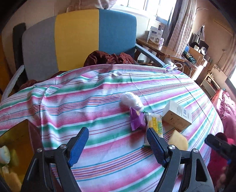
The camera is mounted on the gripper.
- the dark red cloth located at (109, 58) compared to the spot at pixel (88, 113), nearer: the spot at pixel (88, 113)
- camera range to the spot at pixel (106, 120): 9 inches
- dist the dark red cloth located at (109, 58) to the spot at pixel (88, 113): 15 inches
- the spot at pixel (124, 128) depth value: 9 inches
- line length the spot at pixel (124, 128) to the spot at pixel (80, 119): 5 inches
- the spot at pixel (124, 38) depth value: 27 inches
- line length the spot at pixel (64, 89) to the spot at pixel (106, 120): 7 inches
- the spot at pixel (107, 66) camera range: 14 inches
